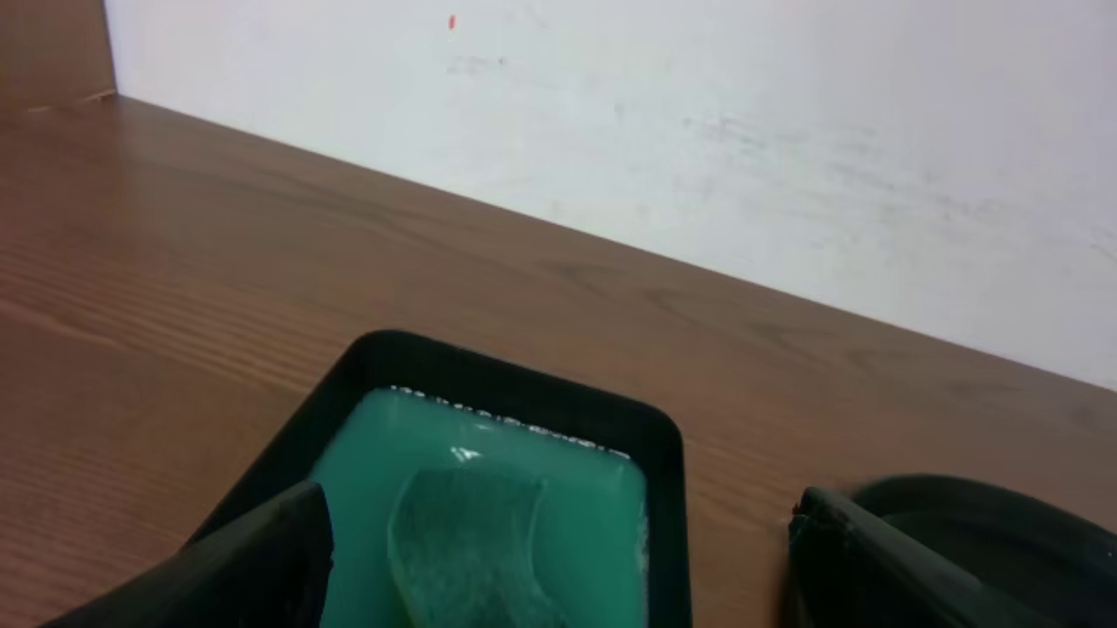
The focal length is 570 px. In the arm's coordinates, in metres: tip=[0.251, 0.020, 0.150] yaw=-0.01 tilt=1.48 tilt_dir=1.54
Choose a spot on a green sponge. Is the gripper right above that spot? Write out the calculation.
Green sponge: at (463, 515)
Spot straight below the gripper: below the image
Error right in the image ≈ -0.007 m
Error up in the image ≈ 0.109 m
Image right, in the arm's axes = (cos(yaw), sin(yaw)) = (cos(-0.01), sin(-0.01)) = (1.000, -0.010)
Image up, in the arm's axes = (-sin(yaw), cos(yaw)) = (0.010, 1.000)
Move = error right × image right + error up × image up = -0.007 × (1.000, -0.010) + 0.109 × (0.010, 1.000) = (-0.006, 0.109) m
New position = tip + move = (0.251, 0.020) + (-0.006, 0.109) = (0.245, 0.129) m
Distance to move = √((-0.006)² + 0.109²) = 0.109 m
Lined up (within 0.02 m)? 0.109 ≥ 0.02, so no
